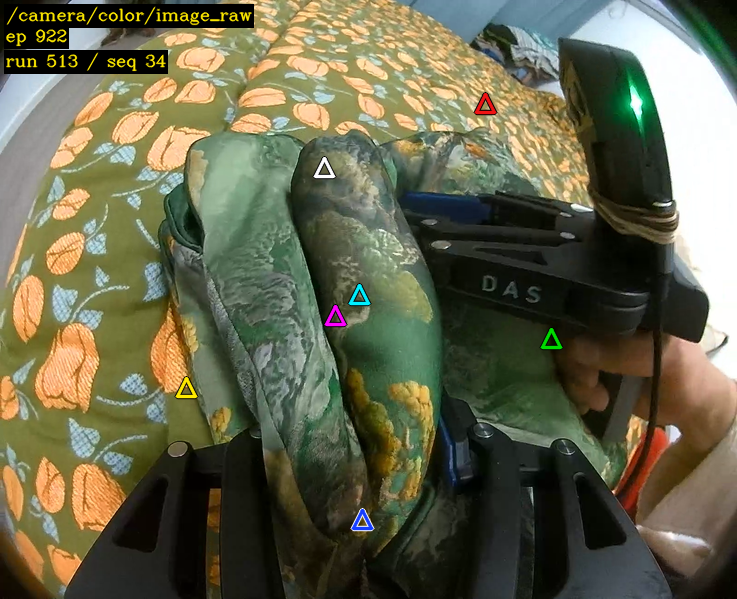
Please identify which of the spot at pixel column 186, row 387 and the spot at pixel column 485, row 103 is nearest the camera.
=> the spot at pixel column 186, row 387
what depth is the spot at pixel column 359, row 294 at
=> 7.7 centimeters
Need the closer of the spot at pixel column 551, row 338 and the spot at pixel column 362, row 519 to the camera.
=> the spot at pixel column 362, row 519
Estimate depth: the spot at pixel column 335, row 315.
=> 7.9 centimeters
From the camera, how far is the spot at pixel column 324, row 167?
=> 8.2 centimeters
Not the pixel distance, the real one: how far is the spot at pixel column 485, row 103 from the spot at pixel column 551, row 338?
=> 64.7 centimeters
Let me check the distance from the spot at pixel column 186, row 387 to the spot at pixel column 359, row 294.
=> 11.2 centimeters
